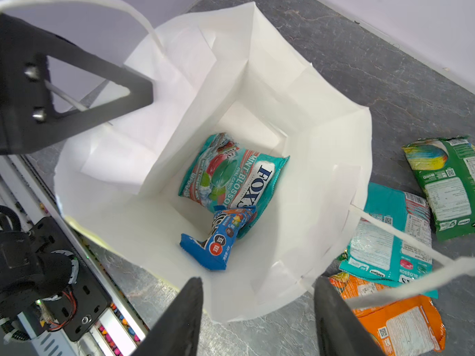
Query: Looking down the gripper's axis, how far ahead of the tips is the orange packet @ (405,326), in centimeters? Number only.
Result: 12.5
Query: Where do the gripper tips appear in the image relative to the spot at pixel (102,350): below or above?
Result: above
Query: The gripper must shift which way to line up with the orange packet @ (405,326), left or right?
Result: right
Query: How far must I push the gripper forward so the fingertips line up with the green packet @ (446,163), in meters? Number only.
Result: 0.281
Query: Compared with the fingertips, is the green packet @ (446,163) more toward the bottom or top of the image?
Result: top
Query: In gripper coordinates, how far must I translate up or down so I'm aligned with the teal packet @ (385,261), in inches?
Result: down: 7.5
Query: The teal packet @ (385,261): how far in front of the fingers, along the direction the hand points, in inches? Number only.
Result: 7.0
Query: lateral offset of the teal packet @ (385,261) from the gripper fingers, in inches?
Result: right: 7.5
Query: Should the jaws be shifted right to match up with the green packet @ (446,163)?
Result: yep
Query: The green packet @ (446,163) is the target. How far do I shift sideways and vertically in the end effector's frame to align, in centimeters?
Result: right: 32.4, down: 9.4
